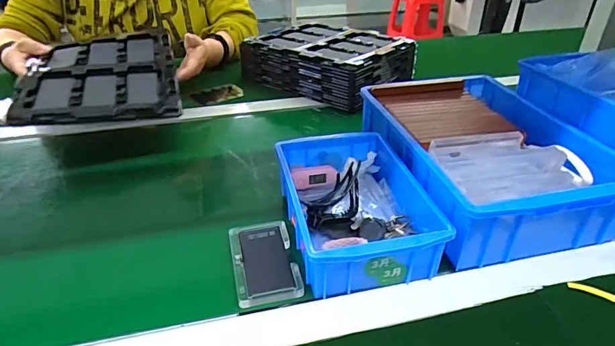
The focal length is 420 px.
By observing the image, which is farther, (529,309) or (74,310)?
(74,310)

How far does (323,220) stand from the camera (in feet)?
1.431

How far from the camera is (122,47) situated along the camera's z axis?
716mm

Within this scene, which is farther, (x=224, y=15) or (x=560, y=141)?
(x=224, y=15)

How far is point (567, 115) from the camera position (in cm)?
50.9

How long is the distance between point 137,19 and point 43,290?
59.8cm

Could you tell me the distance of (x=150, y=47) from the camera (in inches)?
28.46

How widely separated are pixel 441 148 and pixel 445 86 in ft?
0.700

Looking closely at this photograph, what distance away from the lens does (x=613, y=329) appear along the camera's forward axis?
0.351 m

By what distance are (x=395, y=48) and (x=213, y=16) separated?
466 millimetres

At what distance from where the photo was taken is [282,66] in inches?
30.28

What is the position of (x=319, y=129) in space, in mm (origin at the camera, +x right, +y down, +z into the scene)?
(23, -85, 809)

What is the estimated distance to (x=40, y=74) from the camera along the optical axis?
2.054 feet

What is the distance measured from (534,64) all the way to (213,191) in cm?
85.6

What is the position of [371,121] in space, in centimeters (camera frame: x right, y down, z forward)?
(8.9, -7.2, 58.1)

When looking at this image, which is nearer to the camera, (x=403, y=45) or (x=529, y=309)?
(x=529, y=309)

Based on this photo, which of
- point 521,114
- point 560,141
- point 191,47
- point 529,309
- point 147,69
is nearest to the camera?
point 529,309

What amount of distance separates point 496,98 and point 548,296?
31.4 centimetres

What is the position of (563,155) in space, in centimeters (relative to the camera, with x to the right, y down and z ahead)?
(27.3, -1.9, 44.5)

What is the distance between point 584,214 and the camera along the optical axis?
40.5 centimetres

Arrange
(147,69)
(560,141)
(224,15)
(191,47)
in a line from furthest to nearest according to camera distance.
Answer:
(224,15), (191,47), (147,69), (560,141)

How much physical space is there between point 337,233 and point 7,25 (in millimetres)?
853

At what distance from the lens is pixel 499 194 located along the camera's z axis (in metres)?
0.409
